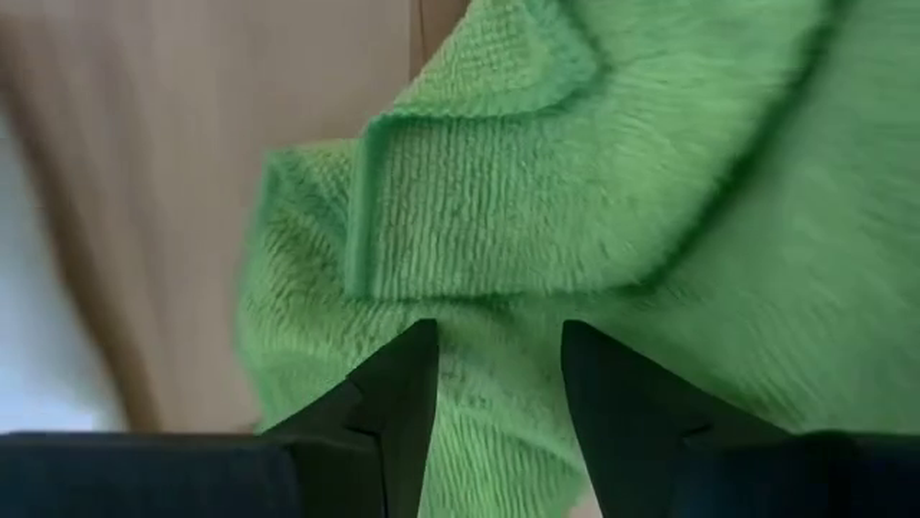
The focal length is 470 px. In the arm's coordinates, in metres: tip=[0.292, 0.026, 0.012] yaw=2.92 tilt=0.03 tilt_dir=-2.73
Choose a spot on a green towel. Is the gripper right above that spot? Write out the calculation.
Green towel: at (634, 170)
Going straight down, the gripper lands at: (505, 340)
Error right in the image ≈ 0.022 m
Error up in the image ≈ 0.042 m
Image right, in the arm's axes = (cos(yaw), sin(yaw)) = (cos(2.92), sin(2.92)) = (-0.976, 0.220)
Image up, in the arm's axes = (-sin(yaw), cos(yaw)) = (-0.220, -0.976)
Move = error right × image right + error up × image up = 0.022 × (-0.976, 0.220) + 0.042 × (-0.220, -0.976) = (-0.031, -0.036) m
Goal = tip + move = (0.292, 0.026) + (-0.031, -0.036) = (0.261, -0.010) m
Distance to move = √((-0.031)² + (-0.036)²) = 0.048 m
Lined up (within 0.02 m)? 0.048 ≥ 0.02, so no
